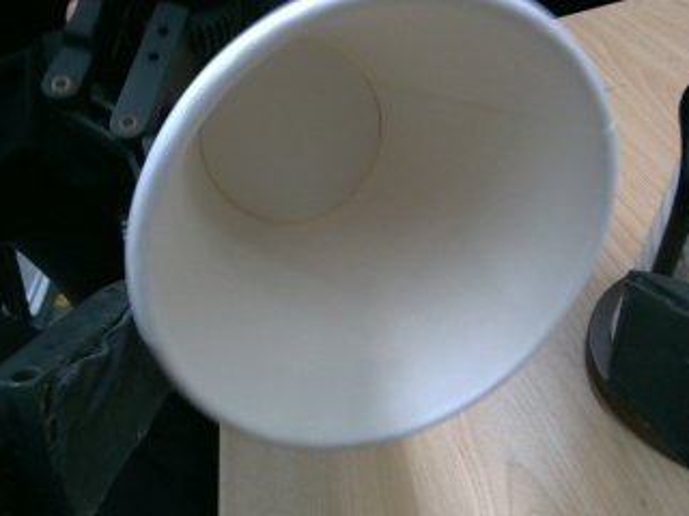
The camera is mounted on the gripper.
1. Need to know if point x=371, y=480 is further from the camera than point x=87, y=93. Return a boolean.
true
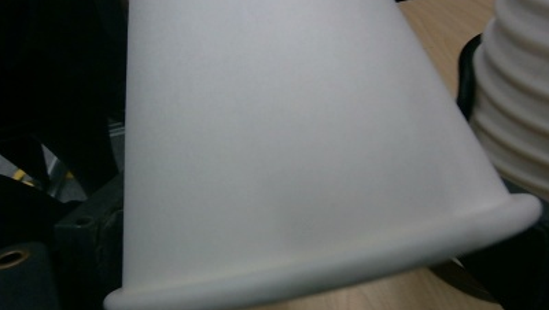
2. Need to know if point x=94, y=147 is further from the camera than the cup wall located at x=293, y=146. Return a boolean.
true
